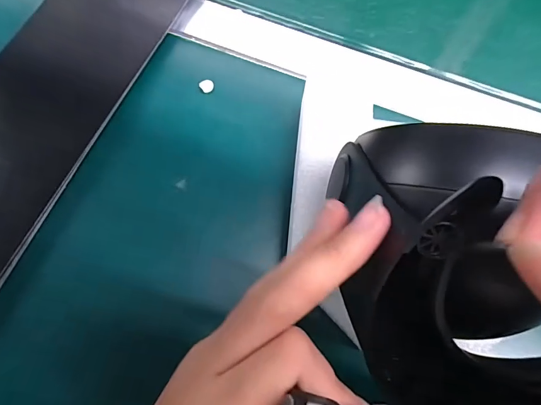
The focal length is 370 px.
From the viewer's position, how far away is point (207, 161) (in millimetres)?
267

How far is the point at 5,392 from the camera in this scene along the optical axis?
0.220m

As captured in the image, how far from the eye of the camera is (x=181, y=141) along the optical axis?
27.0cm

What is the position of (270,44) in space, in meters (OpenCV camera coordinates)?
(0.000, -0.130, 0.307)

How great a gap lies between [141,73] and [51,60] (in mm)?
85

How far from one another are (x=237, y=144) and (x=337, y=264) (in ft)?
0.575

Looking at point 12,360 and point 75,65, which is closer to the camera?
point 12,360

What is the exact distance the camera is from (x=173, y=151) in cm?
26.7

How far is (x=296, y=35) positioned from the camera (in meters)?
0.313

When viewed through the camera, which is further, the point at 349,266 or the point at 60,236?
the point at 60,236

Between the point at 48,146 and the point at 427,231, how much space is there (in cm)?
31.8

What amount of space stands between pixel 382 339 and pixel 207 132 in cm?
19.3

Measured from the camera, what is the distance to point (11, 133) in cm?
29.0

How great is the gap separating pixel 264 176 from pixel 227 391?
0.551 ft

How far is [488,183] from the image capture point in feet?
0.323

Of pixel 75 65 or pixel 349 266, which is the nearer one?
pixel 349 266

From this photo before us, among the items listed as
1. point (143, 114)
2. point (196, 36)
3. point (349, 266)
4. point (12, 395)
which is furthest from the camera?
point (196, 36)

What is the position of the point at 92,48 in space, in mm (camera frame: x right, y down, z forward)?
(-154, -133, 320)

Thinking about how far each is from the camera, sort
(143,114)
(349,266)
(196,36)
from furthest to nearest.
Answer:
(196,36)
(143,114)
(349,266)

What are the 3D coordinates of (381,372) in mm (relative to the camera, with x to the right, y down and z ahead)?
(39, 60, 134)

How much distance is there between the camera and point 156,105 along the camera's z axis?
27.8 centimetres

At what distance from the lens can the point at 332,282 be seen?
0.380 feet

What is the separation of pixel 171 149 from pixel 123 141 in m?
0.034
